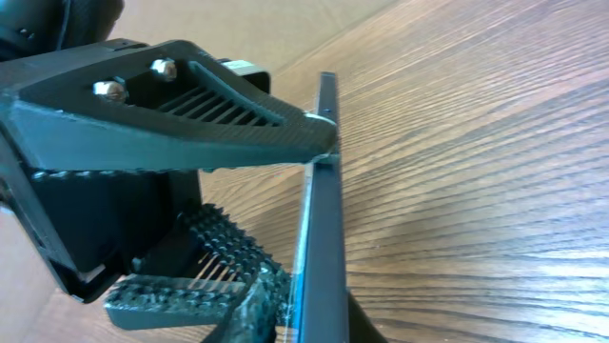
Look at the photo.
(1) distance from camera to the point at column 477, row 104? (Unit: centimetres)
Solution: 25.1 cm
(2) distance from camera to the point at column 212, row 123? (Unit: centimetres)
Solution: 8.1 cm
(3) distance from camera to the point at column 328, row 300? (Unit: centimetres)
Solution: 5.4 cm
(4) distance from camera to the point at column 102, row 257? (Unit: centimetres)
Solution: 11.7 cm
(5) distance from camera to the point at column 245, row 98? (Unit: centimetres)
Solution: 9.6 cm
